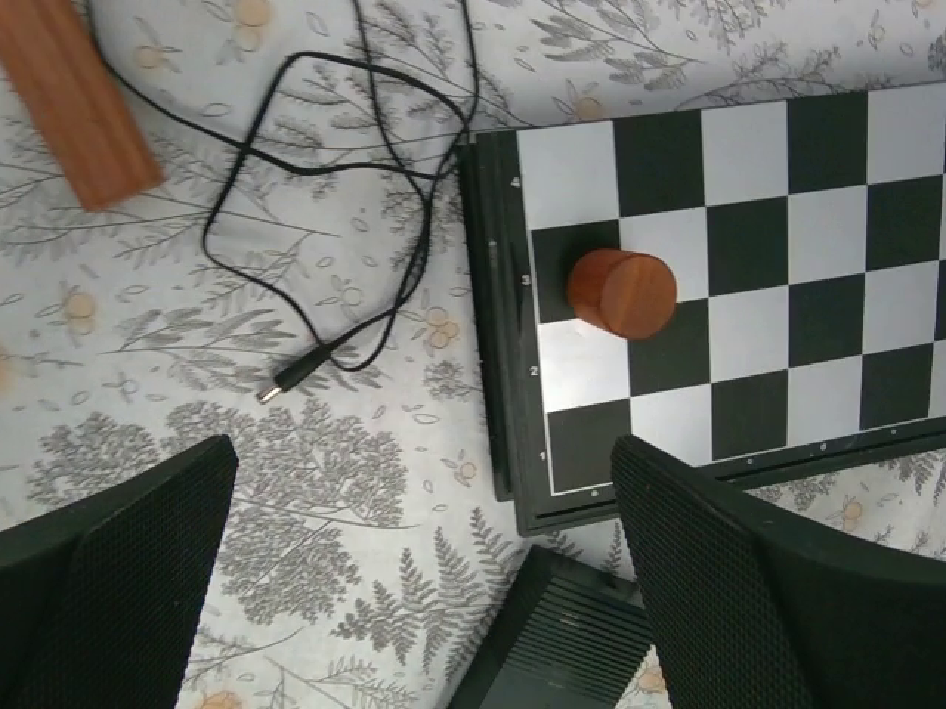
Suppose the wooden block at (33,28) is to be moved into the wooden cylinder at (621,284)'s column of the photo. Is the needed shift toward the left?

no

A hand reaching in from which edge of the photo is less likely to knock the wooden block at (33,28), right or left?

right

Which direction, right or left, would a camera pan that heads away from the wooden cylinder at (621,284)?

left

